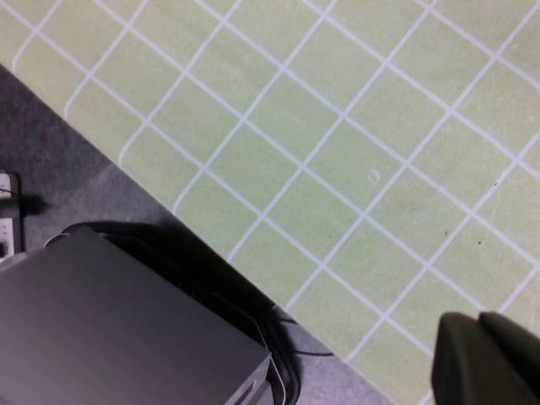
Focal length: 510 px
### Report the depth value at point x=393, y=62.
31.4 centimetres

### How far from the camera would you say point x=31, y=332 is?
69.2 centimetres

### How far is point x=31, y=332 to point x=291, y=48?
56.3 centimetres

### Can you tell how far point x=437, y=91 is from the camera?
31.1 centimetres

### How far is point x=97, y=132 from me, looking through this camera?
33.5 centimetres

